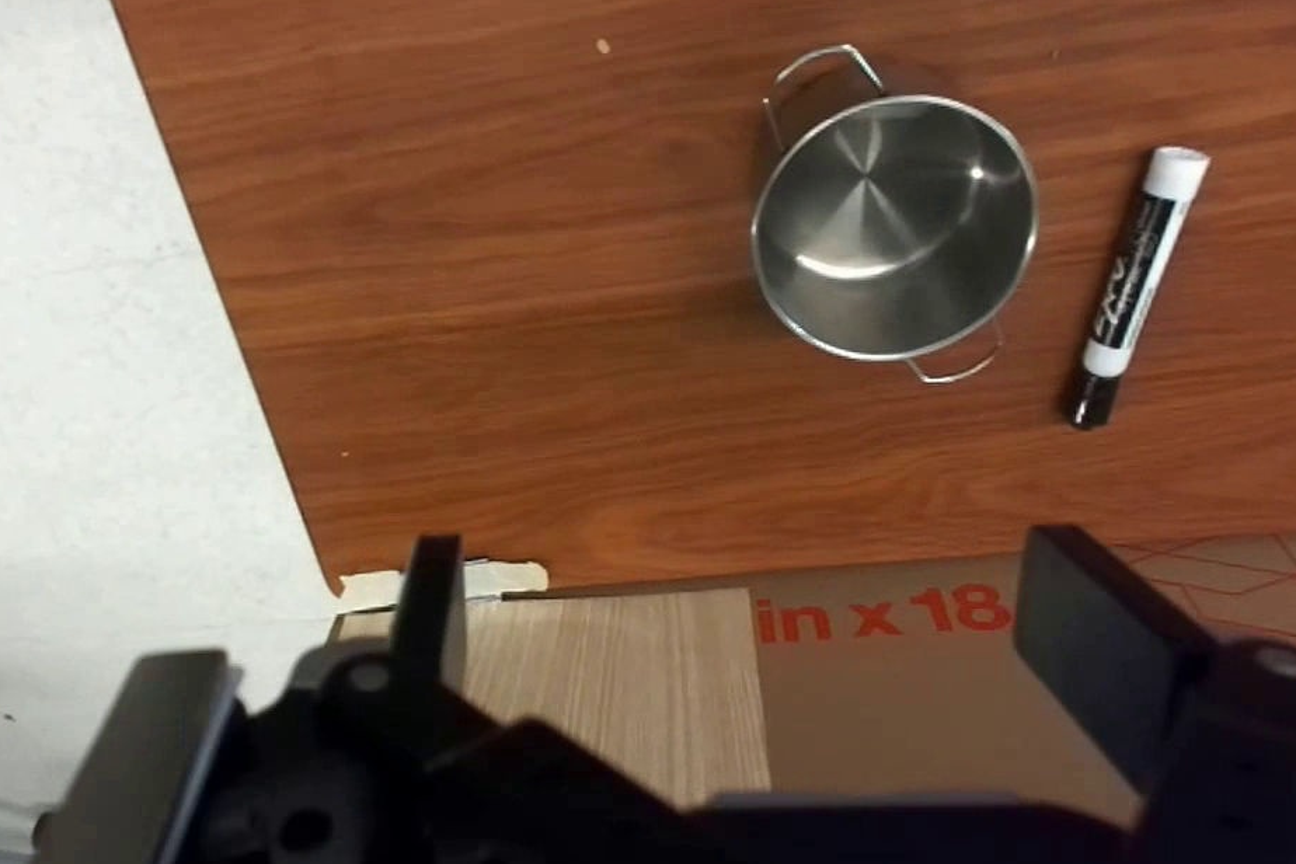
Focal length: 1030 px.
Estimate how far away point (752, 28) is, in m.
0.392
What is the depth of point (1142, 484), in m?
0.477
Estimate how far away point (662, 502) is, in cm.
51.4
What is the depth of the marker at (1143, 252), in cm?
42.7
